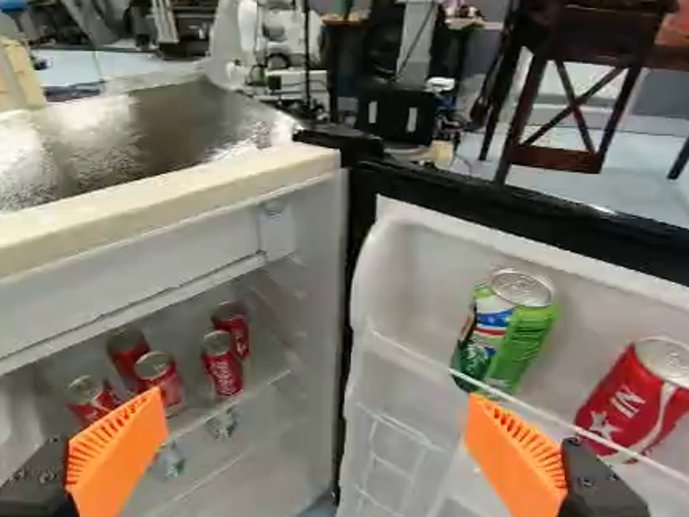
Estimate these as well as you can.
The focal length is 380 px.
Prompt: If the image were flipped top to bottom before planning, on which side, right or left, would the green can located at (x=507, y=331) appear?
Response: right

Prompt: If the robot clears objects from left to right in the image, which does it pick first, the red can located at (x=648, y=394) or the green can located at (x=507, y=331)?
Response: the green can

